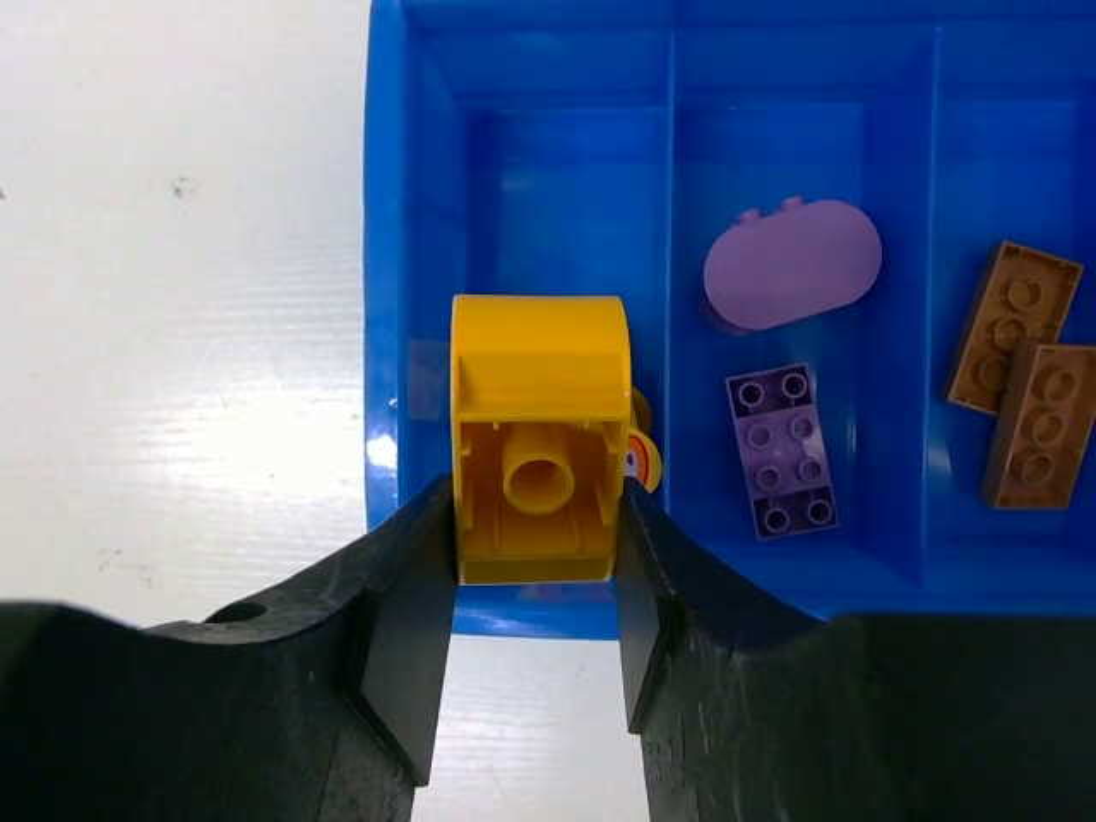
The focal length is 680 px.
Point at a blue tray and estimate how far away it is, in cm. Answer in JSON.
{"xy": [565, 146], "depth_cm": 27.4}
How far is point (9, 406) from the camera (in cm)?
29.4
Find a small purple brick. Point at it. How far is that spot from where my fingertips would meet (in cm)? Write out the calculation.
Where the fingertips would meet: at (536, 492), depth: about 14.9 cm
Small purple brick: at (781, 449), depth: about 25.3 cm
Ahead = object depth - fingertip depth = 25.3 - 14.9 = 10.4 cm
Right of the fingertips: about 8.8 cm
Down from the fingertips: about -0.3 cm
Straight-line distance = sqrt(ahead^2 + right^2 + down^2) = sqrt(10.4^2 + 8.8^2 + (-0.3)^2) = 13.6 cm
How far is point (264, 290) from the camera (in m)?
0.29
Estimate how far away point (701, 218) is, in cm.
27.1
